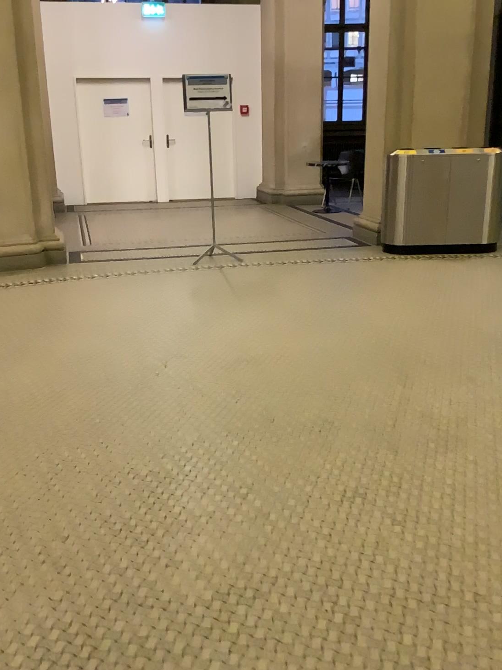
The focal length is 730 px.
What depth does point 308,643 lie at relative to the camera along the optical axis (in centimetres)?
197

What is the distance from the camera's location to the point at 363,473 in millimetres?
2899

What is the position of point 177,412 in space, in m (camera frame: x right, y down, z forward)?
(-0.35, 0.37, 3.52)

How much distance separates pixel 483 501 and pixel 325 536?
632 mm

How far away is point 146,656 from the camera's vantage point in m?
1.93

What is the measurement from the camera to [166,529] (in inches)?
100

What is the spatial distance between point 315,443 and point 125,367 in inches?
55.0

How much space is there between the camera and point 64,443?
320 centimetres

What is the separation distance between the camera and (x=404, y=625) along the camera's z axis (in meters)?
2.03

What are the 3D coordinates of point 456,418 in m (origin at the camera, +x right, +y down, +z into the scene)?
(0.95, 0.39, 3.39)

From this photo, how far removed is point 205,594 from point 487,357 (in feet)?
8.57

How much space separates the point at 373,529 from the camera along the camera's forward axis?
99.0 inches

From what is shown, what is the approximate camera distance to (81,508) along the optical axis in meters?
2.68

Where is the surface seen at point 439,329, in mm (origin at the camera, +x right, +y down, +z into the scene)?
(1217, -36, 4737)

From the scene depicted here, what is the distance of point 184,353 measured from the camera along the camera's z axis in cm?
434

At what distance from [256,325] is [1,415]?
6.19ft
